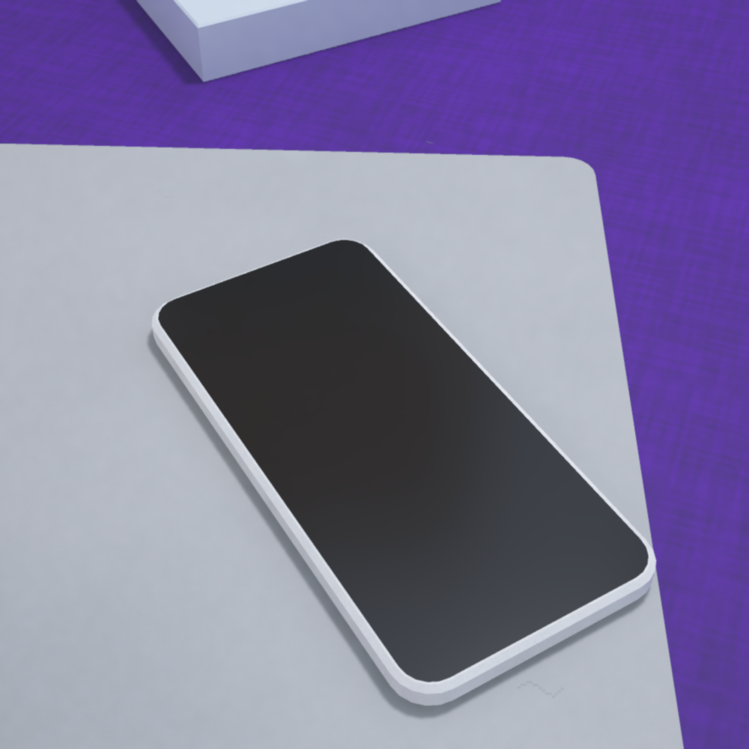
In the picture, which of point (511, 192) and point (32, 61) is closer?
point (511, 192)

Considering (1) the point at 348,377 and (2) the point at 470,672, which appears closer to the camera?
(2) the point at 470,672

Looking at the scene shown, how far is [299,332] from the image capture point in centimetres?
35.2

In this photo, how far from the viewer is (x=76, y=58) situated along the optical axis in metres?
0.477

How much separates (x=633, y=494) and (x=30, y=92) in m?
0.278

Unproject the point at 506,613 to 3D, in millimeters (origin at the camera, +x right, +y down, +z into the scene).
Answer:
(31, 56, 284)

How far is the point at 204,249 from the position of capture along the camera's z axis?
0.392m

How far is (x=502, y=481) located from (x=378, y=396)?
44 mm

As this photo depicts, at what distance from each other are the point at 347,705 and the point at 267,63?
0.279 m

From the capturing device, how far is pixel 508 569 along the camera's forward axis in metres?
0.292

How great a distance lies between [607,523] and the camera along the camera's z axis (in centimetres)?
30.2

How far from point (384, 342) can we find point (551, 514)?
7.5 centimetres

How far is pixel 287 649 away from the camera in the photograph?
286 millimetres

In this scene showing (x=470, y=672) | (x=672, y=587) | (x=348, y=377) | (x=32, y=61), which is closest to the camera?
(x=470, y=672)

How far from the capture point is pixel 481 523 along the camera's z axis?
303 mm

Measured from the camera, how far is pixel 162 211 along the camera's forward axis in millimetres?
406

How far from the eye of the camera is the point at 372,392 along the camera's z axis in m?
0.335

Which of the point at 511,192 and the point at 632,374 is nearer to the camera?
the point at 632,374

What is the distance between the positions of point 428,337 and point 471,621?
0.097 meters

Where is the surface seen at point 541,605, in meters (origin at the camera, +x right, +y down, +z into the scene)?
(0.039, 0.054, 0.285)

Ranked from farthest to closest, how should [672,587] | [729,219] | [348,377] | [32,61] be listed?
[32,61]
[729,219]
[348,377]
[672,587]

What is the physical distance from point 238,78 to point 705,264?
0.632 feet

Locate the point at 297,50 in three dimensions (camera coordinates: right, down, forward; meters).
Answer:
(-0.030, -0.126, 0.475)
